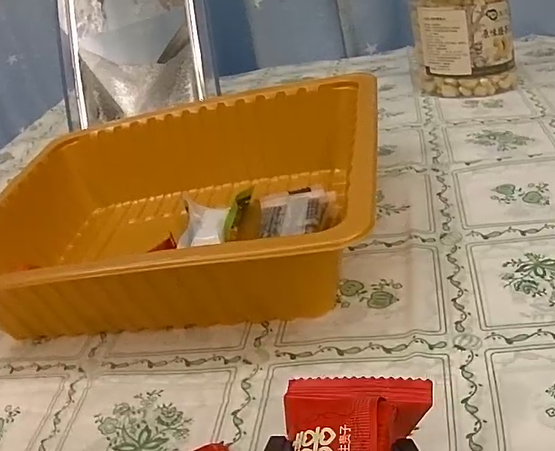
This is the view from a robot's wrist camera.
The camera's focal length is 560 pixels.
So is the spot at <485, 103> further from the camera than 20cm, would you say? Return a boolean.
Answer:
True
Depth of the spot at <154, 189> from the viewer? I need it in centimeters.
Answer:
Approximately 45.3cm.
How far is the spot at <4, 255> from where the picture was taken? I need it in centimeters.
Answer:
About 36.3cm from the camera.
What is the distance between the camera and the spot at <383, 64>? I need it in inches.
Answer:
It's about 26.5in away.
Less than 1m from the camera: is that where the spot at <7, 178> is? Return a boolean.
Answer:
True
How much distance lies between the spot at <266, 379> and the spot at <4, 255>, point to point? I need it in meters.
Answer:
Just about 0.222m.
